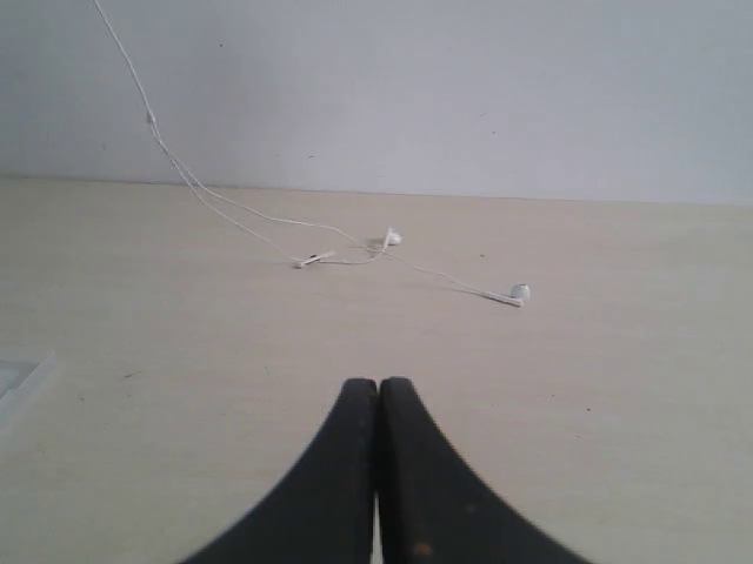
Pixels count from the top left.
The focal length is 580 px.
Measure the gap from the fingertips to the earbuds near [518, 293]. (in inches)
16.4 in
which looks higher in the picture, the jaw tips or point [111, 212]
point [111, 212]
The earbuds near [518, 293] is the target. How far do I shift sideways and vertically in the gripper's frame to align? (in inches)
5.2 in right, 5.4 in down
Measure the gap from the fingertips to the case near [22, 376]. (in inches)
15.2 in
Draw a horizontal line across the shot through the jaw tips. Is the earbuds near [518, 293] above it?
yes
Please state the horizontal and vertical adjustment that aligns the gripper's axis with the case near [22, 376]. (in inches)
9.6 in left, 5.9 in down
